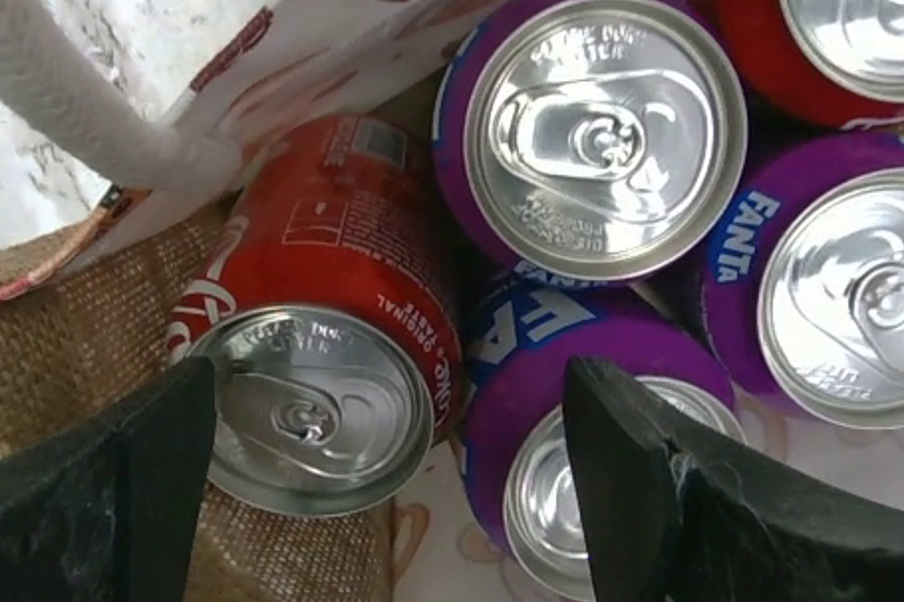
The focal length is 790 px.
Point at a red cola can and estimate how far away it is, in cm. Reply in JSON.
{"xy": [316, 308], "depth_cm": 14.6}
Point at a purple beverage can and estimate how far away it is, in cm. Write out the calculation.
Location: (591, 120)
Edges: (467, 230), (709, 36)
Apparent span = √((709 − 467)² + (230 − 36)²) = 310 px
Real span ≈ 5.9 cm
Depth = focal length × real span ÷ apparent span = 790 × 5.9 ÷ 310 = 15.0 cm
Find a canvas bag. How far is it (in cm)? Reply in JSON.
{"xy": [48, 324], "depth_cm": 13.4}
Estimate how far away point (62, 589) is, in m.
0.08
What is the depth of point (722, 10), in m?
0.16
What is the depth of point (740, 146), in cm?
14.9
